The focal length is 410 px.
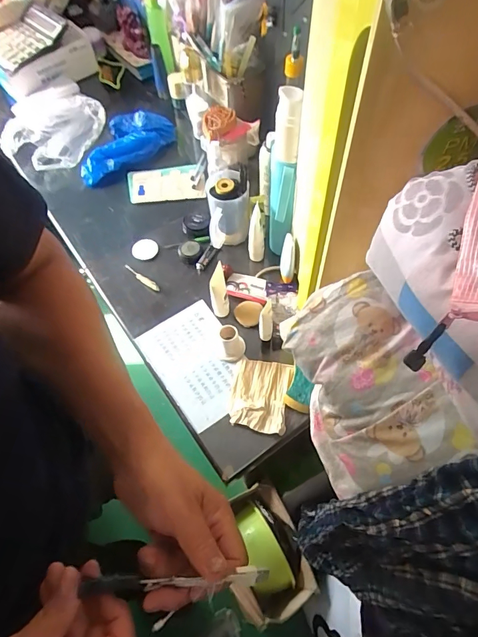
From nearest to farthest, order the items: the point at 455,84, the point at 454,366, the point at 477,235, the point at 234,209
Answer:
1. the point at 477,235
2. the point at 454,366
3. the point at 455,84
4. the point at 234,209

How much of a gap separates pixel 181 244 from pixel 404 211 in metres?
0.595

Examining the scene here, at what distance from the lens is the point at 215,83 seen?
37.01 inches

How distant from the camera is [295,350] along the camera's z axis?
0.445m

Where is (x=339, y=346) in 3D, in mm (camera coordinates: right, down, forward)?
(106, 30, 414)

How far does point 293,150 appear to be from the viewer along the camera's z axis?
61.2 centimetres

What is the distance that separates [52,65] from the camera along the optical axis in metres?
1.108

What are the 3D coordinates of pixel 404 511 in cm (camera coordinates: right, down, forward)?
(13.8, 16.1, 31.9)

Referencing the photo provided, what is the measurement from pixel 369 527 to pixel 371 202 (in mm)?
359

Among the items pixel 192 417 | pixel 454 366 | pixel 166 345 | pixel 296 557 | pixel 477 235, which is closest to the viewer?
pixel 477 235

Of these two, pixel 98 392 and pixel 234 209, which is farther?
pixel 234 209

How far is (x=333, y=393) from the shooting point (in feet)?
1.340

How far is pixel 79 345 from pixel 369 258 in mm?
277

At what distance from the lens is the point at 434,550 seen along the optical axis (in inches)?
11.53

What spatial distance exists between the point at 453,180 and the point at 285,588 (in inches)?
45.05

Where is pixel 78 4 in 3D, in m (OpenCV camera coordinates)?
(-0.442, -0.871, 1.236)

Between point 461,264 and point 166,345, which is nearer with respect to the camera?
point 461,264

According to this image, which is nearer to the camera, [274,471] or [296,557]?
[296,557]

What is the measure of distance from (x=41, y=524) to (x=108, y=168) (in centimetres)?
80.4

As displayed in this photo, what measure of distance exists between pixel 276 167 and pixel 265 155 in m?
0.121

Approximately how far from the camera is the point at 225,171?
0.786 m

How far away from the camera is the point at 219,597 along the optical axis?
1.135m

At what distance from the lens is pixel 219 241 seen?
80.1cm
